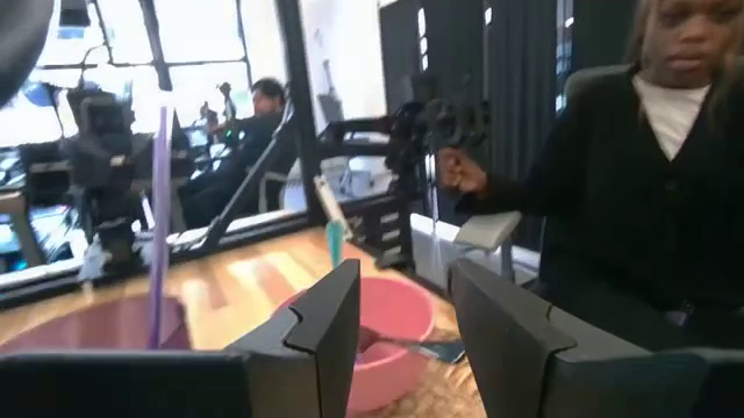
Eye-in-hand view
Query: From the wrist camera, does the round woven placemat near column 445, row 396 show up left or right of the gripper?
Result: right
Query: Please tell me how far I should go up or down in the gripper's own frame to center on the pink bowl near column 396, row 302. In millimeters, please.
Result: down: 159
Query: In the end effector frame, what up/down move lines me up with the round woven placemat near column 445, row 396 (millimeters)?
Result: down: 210
Query: tcp to the round woven placemat near column 445, row 396 along the approach axis, how far
In millimeters, please.
Result: 159
Query: how much further does the gripper need to advance to be level with the pink bowl near column 396, row 302
In millimeters, please.
Result: 229
